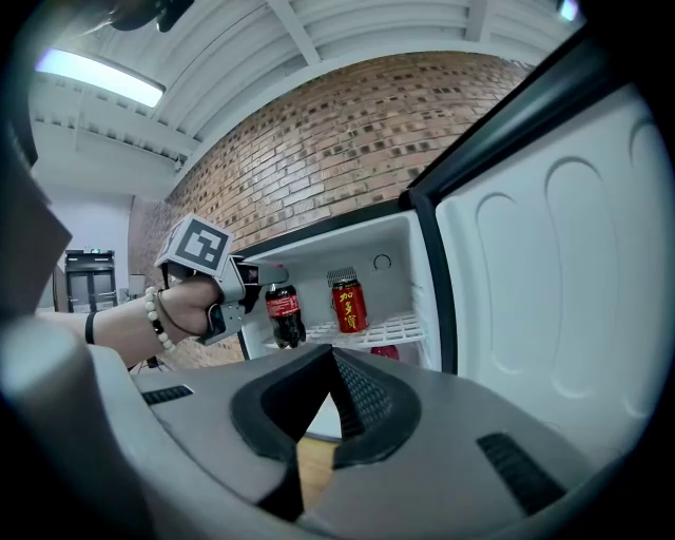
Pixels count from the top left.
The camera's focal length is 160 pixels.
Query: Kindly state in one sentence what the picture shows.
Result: The picture shows a wide-angle view from a gripper of an open refrigerator holding drinks, with a person's arm reaching towards it from the left.
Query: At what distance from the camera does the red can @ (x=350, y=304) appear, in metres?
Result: About 0.314 m from the camera.
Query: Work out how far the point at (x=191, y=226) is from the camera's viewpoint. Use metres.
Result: Around 0.146 m.
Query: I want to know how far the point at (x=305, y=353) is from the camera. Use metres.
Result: That's 0.088 m.
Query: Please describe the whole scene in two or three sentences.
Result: A refrigerator with a white interior stands open in front of a wall, with a bottle of dark soda and a red can with yellow characters inside it. On the left, a person's arm wearing a beaded bracelet extends a hand-held device with a black and white marker towards the bottle. The gripper carrying the camera fills the lower part of the view, and a white ceiling with a bright light is overhead.
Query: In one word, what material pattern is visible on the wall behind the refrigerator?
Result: Brick
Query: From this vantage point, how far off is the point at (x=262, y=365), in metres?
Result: Depth: 0.072 m.
